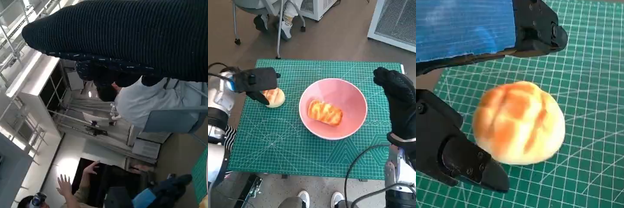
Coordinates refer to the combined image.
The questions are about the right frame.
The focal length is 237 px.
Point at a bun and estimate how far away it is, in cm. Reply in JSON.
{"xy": [518, 122], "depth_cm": 17.8}
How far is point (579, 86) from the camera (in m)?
0.241
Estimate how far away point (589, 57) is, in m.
0.257
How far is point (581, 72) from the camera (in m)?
0.249
